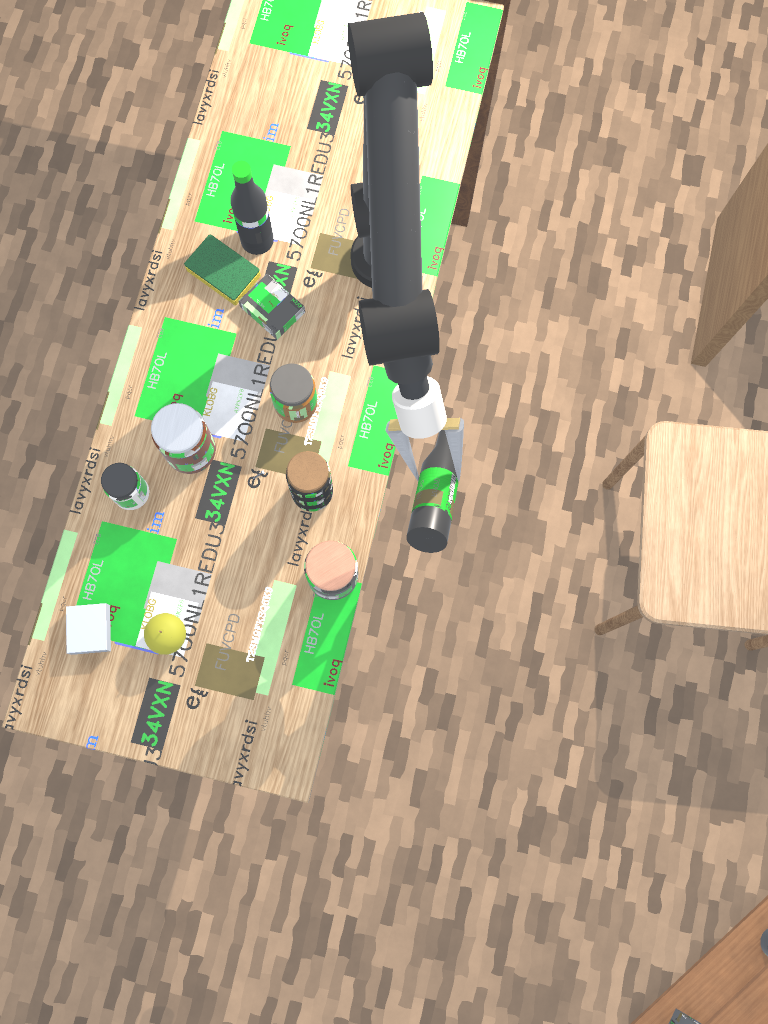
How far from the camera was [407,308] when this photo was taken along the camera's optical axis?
1.259 m

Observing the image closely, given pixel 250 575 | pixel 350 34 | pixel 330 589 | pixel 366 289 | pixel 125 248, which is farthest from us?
pixel 125 248

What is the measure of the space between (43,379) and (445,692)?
4.373 feet

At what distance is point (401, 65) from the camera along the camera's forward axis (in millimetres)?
1198

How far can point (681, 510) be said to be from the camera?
2125mm

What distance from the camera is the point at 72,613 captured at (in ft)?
5.360

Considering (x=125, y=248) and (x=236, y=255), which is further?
(x=125, y=248)

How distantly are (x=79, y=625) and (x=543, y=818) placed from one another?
51.69 inches

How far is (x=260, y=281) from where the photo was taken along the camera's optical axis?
5.793ft

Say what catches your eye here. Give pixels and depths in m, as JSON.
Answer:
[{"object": "jar", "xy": [293, 393], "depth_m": 1.646}]

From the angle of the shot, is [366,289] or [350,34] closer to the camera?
[350,34]

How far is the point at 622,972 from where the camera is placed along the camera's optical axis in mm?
2353

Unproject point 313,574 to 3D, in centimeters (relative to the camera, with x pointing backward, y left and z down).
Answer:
(-157.6, 11.1, 9.8)

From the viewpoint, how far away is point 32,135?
280.7 cm

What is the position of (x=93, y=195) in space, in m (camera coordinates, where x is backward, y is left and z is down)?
(-2.770, 0.803, -0.875)

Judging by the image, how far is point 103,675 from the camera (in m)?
1.640

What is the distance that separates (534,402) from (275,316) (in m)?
1.081

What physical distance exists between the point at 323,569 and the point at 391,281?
50.9 cm
